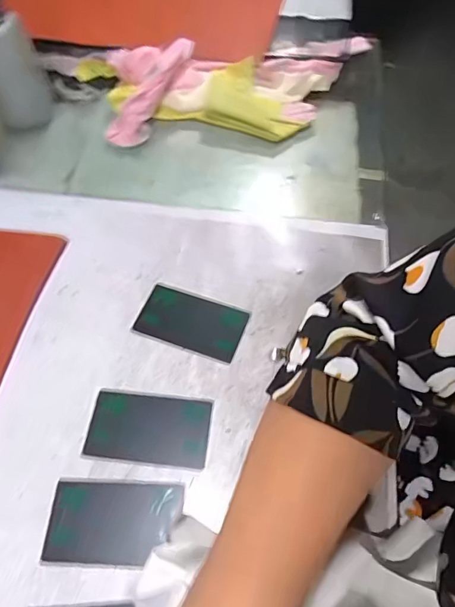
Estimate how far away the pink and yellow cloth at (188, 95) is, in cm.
49.7
